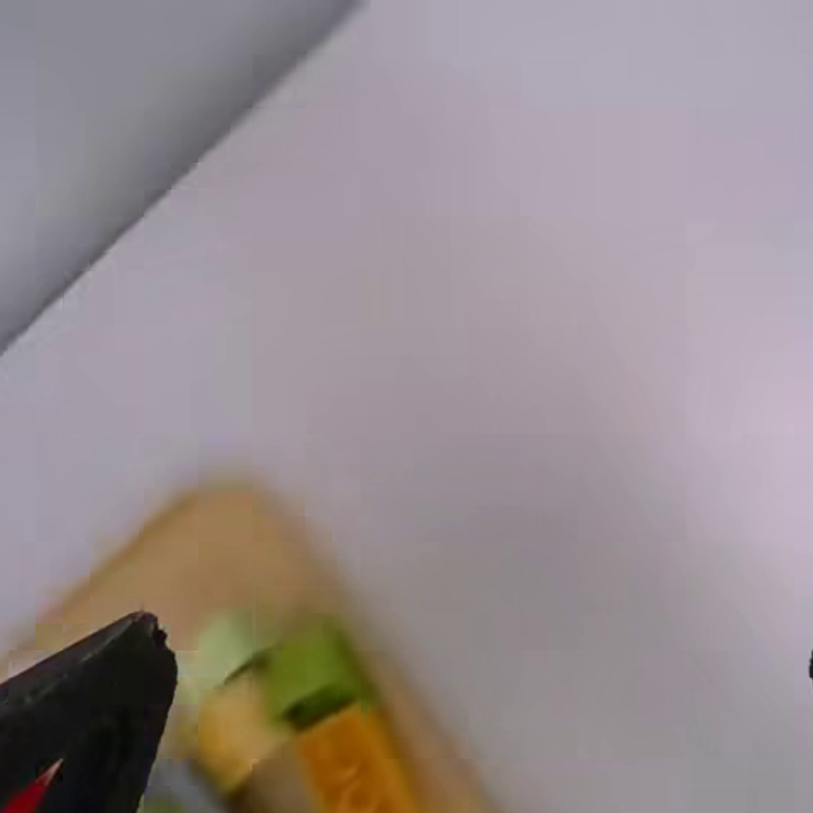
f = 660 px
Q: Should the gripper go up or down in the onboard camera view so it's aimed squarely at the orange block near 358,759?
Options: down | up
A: down
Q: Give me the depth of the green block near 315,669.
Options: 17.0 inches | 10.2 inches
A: 10.2 inches
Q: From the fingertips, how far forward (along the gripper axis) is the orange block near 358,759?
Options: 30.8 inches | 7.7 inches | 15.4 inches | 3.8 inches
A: 3.8 inches
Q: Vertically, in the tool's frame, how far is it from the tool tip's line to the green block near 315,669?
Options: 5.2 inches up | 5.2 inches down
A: 5.2 inches down
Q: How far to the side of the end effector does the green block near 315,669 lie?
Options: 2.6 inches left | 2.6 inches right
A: 2.6 inches left
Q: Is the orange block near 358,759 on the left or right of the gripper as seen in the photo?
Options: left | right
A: left
